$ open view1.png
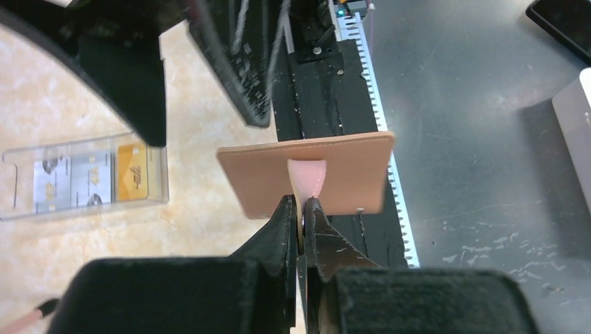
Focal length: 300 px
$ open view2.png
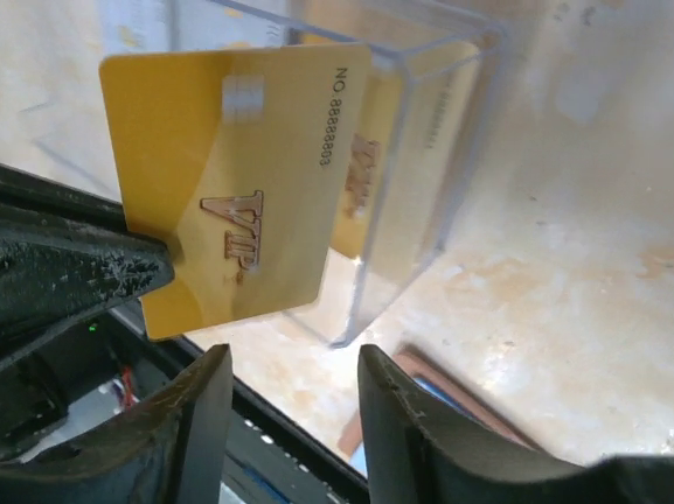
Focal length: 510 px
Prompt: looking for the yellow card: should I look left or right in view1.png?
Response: left

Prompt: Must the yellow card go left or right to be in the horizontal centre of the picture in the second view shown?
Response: right

